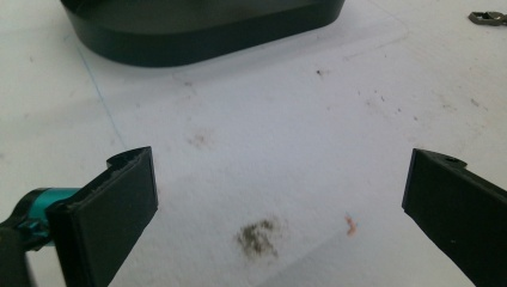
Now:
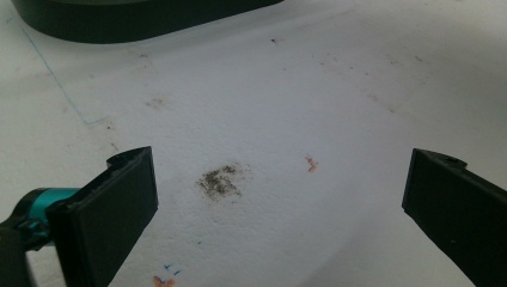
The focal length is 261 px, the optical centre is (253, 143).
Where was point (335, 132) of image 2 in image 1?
[377, 188]
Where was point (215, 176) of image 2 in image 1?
[253, 231]
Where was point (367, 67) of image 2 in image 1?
[417, 110]
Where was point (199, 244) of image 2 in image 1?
out of view
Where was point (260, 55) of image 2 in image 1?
[304, 89]
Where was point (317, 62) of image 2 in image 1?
[363, 102]
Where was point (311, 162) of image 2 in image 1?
[350, 222]
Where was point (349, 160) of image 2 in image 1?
[390, 224]
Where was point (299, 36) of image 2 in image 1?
[346, 68]
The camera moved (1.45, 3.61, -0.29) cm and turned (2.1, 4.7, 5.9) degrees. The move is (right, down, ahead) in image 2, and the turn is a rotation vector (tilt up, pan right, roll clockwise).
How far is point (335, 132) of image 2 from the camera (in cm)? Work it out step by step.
Match in image 1: (377, 188)
Lens distortion: small
Corrected for the turn = (377, 188) rotated by (-2.1, -4.7, -5.9) degrees = (357, 185)
Parallax in y = 185 - 132 = 53 px
Pixels from centre = 185 - 143 = 42 px
Depth = (focal length * move down - pixels from centre * move ahead) / parallax = (261 * 3.61 - 42 * (-0.29)) / 53 = (942.21 - (-12.18)) / 53 = 954.39 / 53 = 18.0 cm
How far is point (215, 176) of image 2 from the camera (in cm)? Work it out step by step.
Match in image 1: (253, 231)
Lens distortion: small
Corrected for the turn = (253, 231) rotated by (-2.1, -4.7, -5.9) degrees = (241, 243)
Parallax in y = 243 - 176 = 67 px
Pixels from centre = 243 - 143 = 100 px
Depth = (focal length * move down - pixels from centre * move ahead) / parallax = (261 * 3.61 - 100 * (-0.29)) / 67 = (942.21 - (-29)) / 67 = 971.21 / 67 = 14.5 cm
